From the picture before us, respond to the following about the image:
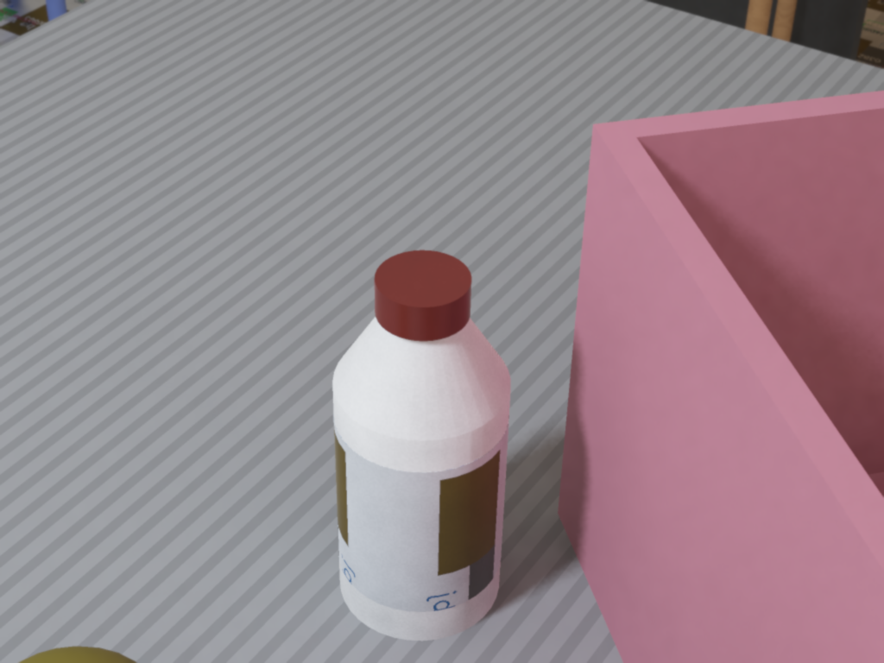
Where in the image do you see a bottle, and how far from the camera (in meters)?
[420, 455], 0.466 meters

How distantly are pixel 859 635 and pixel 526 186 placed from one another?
0.44 m

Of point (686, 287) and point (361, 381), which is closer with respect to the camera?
point (686, 287)

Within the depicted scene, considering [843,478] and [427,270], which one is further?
[427,270]

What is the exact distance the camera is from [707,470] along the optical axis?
0.41 m

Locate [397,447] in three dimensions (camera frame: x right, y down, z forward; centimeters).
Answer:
(-1.4, 3.6, 46.5)

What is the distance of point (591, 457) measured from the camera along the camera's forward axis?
1.694 feet

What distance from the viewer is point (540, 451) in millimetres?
597

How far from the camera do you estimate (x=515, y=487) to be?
581mm

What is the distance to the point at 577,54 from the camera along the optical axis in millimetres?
864

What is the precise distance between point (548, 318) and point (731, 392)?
282mm

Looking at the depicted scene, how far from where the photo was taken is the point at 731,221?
48.9 centimetres

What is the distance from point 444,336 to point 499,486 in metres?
0.07

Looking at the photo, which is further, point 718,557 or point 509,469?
point 509,469

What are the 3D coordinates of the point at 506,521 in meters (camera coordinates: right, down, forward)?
(0.024, 0.072, 0.566)

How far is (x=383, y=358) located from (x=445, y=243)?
0.835 feet

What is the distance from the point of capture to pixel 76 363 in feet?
2.08

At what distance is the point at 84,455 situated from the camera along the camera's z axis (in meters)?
0.59
